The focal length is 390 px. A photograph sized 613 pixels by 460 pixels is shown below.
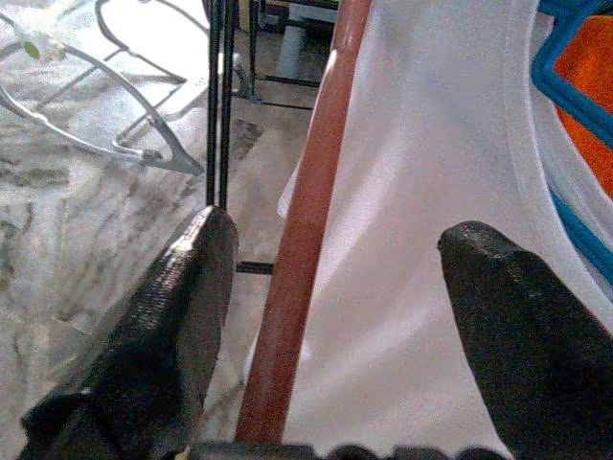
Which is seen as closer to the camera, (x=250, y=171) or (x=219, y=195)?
(x=219, y=195)

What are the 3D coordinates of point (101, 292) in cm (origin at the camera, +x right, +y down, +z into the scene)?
(-44.4, 14.2, 84.5)

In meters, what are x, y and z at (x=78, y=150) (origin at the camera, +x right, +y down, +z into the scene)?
(-0.625, -0.209, 1.068)

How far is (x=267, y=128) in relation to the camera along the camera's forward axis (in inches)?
48.30

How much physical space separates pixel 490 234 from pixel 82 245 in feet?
3.251

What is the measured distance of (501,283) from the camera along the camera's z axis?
2.87 inches

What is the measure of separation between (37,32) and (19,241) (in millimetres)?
473

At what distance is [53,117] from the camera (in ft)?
3.700

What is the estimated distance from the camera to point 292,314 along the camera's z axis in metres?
0.100

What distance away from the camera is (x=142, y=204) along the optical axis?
3.263ft

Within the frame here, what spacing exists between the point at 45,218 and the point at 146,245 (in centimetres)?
25.1

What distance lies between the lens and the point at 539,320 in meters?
0.063

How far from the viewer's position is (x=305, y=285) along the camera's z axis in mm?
107

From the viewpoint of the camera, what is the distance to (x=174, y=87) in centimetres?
128.7

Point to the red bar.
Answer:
(307, 220)

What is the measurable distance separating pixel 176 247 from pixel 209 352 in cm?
2.2

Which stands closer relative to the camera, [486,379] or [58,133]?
[486,379]

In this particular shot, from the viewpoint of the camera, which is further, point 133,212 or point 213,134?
point 133,212
